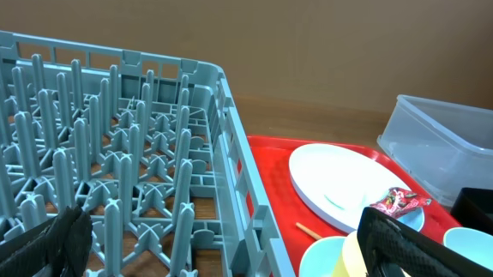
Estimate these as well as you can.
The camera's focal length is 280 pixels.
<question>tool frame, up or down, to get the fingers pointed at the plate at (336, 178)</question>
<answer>down</answer>
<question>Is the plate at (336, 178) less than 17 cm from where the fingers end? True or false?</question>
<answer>false</answer>
